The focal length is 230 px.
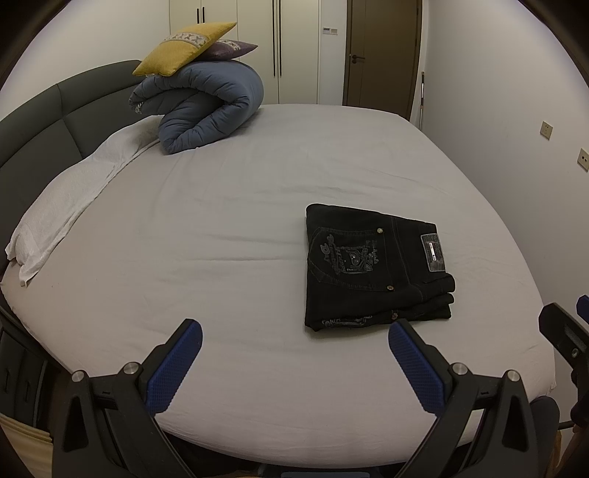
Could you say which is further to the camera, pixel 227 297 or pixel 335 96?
pixel 335 96

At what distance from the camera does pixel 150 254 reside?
0.395 m

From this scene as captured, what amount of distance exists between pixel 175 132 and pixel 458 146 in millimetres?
2363

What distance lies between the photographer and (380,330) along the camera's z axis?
0.289m

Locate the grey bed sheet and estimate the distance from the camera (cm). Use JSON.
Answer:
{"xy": [221, 239], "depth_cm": 41.7}

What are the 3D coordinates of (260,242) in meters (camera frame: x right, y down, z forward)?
(-0.066, -0.018, 0.410)

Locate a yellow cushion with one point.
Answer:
(184, 48)

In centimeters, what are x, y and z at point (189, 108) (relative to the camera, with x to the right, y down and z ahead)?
(-44.6, -59.7, 72.5)

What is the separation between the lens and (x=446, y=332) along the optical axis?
273 mm

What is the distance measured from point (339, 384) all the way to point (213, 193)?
498 mm

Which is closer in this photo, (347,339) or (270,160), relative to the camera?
(347,339)

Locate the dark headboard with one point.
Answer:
[44, 121]

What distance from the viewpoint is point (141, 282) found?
345mm

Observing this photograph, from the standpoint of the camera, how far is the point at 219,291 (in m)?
0.335

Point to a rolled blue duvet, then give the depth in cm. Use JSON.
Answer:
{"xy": [206, 107], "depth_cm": 74.3}

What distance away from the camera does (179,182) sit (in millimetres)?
588

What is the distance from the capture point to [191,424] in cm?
19.6

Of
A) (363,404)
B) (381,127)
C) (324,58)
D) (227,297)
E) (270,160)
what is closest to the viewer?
(363,404)

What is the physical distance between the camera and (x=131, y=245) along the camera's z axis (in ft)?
1.365

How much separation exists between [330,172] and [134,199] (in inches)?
23.16

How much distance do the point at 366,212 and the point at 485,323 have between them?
309mm

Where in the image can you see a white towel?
(70, 191)
